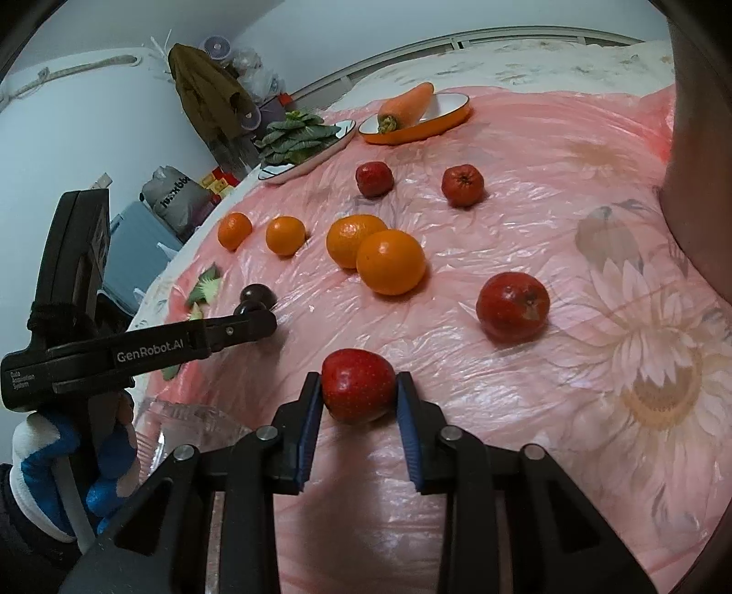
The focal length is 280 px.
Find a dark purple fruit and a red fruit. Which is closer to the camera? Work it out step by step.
Dark purple fruit: at (255, 291), depth ≈ 20.2 cm
Red fruit: at (359, 380), depth ≈ 10.1 cm
Compare the depths: 10.1 < 20.2
Closer to the camera: red fruit
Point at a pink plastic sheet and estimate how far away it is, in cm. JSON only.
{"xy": [585, 390], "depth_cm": 8.2}
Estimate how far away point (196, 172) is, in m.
1.486
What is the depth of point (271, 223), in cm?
24.1
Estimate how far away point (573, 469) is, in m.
0.067
